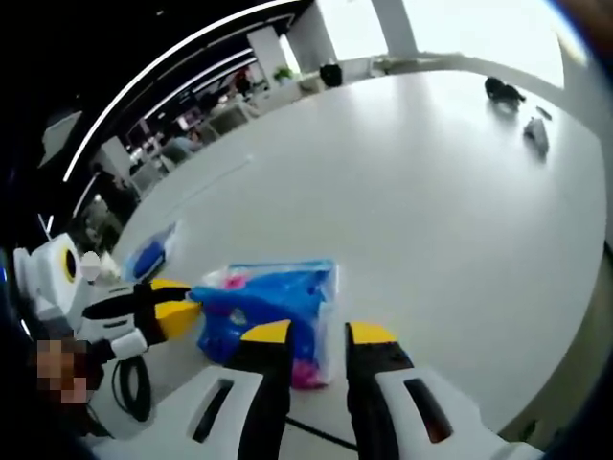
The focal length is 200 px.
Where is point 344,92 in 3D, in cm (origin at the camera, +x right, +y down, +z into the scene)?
(11.9, -59.6, 70.2)

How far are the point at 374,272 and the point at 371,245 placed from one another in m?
0.029

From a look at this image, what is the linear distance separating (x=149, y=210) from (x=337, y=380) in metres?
0.809

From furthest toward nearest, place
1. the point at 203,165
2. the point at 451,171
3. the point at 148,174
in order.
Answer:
the point at 148,174
the point at 203,165
the point at 451,171

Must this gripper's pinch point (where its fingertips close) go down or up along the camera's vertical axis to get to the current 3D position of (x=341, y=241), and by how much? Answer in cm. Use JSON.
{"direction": "up", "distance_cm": 4.8}

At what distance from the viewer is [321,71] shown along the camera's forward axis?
5.893 feet

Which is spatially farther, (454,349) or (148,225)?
(148,225)

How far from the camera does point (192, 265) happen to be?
0.253 m

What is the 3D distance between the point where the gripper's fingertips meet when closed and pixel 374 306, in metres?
0.039

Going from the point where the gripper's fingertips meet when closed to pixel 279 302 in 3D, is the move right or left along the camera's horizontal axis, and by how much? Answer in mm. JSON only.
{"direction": "left", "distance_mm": 37}

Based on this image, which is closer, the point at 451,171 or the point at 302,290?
the point at 302,290

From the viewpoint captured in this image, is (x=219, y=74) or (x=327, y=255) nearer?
(x=327, y=255)

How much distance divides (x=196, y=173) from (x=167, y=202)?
138 millimetres

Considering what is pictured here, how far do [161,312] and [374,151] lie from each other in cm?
33.8

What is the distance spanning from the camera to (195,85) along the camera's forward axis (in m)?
3.620

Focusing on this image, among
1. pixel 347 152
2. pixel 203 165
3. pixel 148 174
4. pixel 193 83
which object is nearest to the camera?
pixel 347 152

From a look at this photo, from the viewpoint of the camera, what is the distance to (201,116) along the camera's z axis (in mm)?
2501

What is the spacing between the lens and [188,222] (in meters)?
0.349

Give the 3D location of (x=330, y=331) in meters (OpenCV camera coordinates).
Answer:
(0.011, 0.076, 0.144)

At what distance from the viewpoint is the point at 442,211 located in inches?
7.10

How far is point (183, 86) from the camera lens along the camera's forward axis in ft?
11.143

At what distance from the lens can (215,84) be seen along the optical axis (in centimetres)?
390.2

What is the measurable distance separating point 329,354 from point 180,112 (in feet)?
11.926

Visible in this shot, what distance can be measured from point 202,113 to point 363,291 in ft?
11.809

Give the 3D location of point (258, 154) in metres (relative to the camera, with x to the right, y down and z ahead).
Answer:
(-0.140, -0.190, 0.450)

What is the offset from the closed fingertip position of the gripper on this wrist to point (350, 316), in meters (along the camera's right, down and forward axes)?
(0.015, 0.010, 0.020)

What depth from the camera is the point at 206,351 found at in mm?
137
